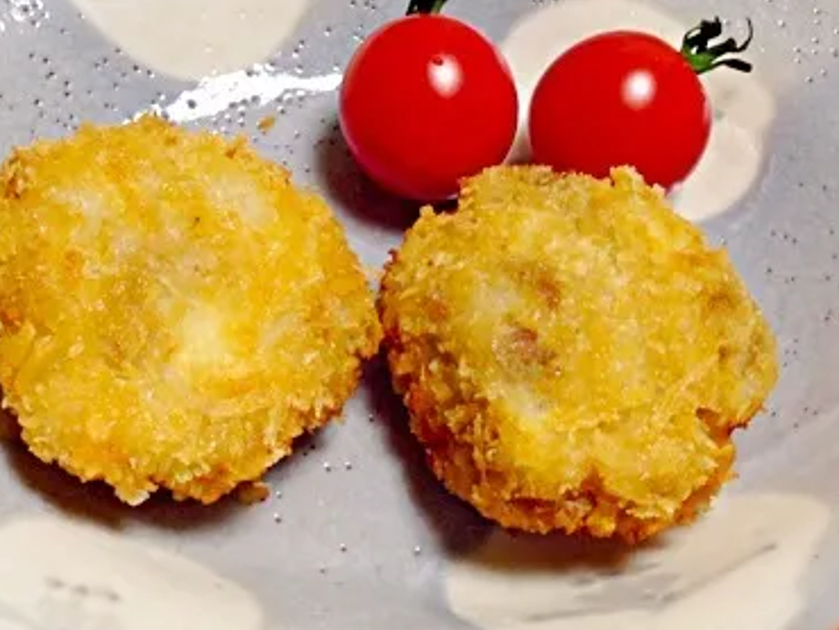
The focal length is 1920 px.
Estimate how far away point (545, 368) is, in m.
0.30
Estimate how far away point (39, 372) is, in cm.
30.2
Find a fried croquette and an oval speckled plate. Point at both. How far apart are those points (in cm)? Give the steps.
Fried croquette: pixel (574, 352), depth ≈ 30.5 cm
Oval speckled plate: pixel (354, 517), depth ≈ 31.2 cm
Difference in the image plane ≈ 4.4 cm
Depth difference = 31.2 - 30.5 = 0.7 cm
Total distance = sqrt(difference in the image plane^2 + depth difference^2) = sqrt(4.4^2 + 0.7^2) = 4.5 cm
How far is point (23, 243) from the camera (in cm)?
31.1
